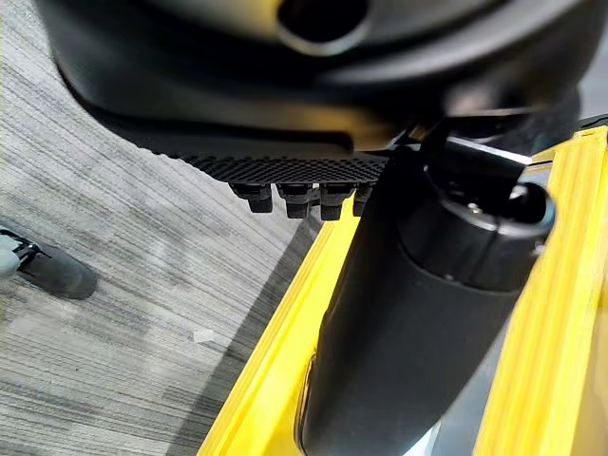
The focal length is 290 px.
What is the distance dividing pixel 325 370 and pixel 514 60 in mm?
90

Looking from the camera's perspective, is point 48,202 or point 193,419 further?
point 193,419

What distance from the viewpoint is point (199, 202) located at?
2.015ft

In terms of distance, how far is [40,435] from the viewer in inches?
18.52

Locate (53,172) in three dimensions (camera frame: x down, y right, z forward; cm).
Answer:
(-11.2, -44.2, 47.0)

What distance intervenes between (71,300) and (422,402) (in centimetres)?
61.8

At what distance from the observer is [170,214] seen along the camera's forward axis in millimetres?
580

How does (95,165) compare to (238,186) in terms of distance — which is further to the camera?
(95,165)

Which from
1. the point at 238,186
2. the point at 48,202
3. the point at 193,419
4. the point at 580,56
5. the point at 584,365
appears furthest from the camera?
the point at 193,419

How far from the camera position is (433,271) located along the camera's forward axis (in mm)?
63

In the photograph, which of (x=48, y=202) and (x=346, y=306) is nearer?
(x=346, y=306)

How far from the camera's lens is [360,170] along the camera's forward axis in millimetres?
83

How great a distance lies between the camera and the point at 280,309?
55.6 centimetres

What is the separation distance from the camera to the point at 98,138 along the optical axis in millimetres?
504

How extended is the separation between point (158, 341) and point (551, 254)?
66.4 centimetres

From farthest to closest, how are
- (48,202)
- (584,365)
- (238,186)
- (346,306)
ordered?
(48,202) > (584,365) > (238,186) > (346,306)

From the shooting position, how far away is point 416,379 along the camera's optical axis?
0.080 meters

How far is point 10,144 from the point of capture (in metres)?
0.436

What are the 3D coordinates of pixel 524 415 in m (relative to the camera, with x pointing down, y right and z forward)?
(0.157, 0.183, 0.255)

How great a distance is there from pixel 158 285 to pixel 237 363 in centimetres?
26.7

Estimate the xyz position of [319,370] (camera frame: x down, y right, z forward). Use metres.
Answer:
(0.044, 0.000, 0.096)

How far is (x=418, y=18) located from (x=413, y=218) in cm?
3.5

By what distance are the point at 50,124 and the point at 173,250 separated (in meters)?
0.283
